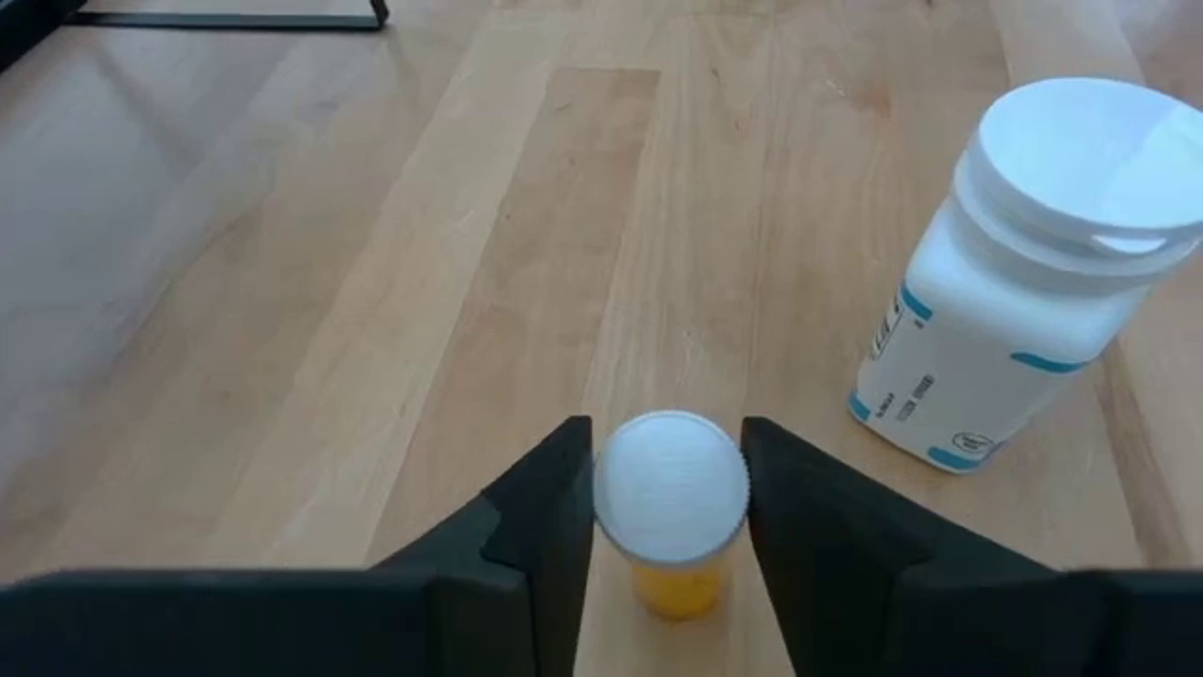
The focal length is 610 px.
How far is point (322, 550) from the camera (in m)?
0.16
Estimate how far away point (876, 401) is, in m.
0.15
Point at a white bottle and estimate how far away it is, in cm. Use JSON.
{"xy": [1066, 222], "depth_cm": 10.0}
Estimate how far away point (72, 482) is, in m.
0.18
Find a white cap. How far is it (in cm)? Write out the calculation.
Location: (670, 472)
Edges: (671, 410), (671, 565)
Size in the image = 565 - 410 = 155 px
Physical size ~ 2.6 cm
Depth = focal length * physical size / size in the image = 610 * 2.6 / 155 = 10.2 cm
